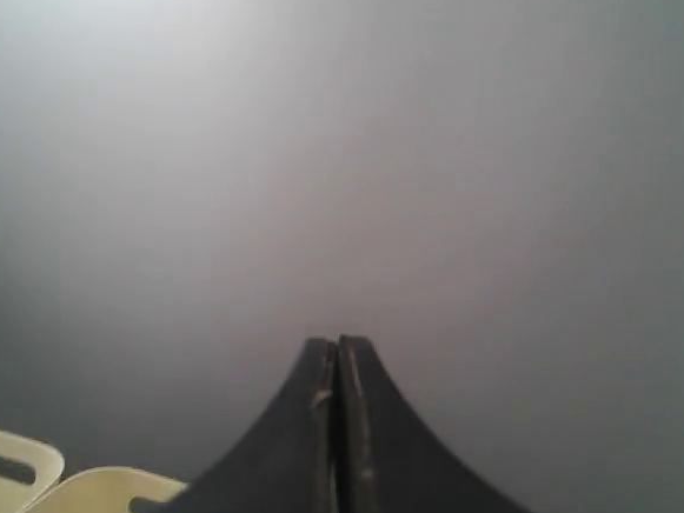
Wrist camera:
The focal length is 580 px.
Query: Do you think pixel <601, 438> or pixel <31, 152> is closer to the camera?
Result: Pixel <601, 438> is the nearer one.
Query: depth from camera for pixel <290, 319>
I need it in metres.
Result: Around 0.953 m.
Query: How far into the scene is pixel <52, 64>, counting from the camera? I need it in metres.
Result: About 0.984 m from the camera.
Query: Say the depth of pixel <272, 279>. I need it in metres.
Result: Its depth is about 0.953 m.
Query: How far is pixel <31, 152> away from pixel <272, 279>? I need it in metres.
Result: roughly 0.488 m
